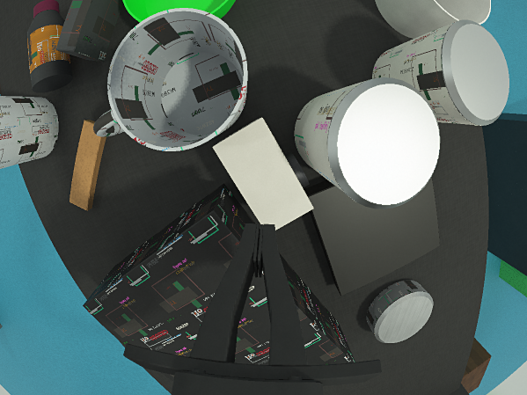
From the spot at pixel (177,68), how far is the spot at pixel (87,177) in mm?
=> ~136 millimetres
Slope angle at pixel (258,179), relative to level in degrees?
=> ~0 degrees
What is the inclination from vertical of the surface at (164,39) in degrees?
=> ~1 degree
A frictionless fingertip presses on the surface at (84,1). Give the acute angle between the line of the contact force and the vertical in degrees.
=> ~0 degrees
